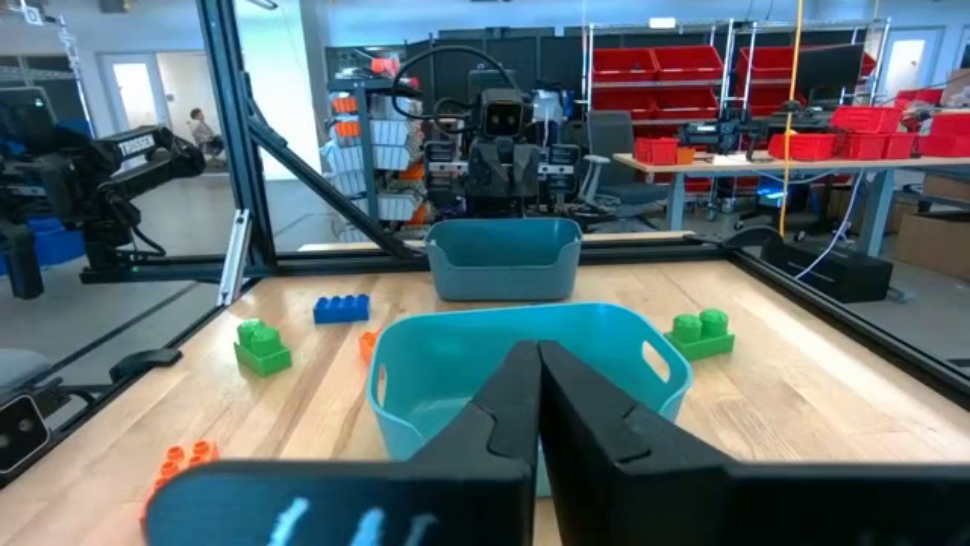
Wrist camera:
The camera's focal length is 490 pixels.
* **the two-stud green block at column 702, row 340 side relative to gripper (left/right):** right
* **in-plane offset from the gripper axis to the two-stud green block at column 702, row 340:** 20 cm to the right and 17 cm down
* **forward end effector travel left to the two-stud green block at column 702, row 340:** 33 cm
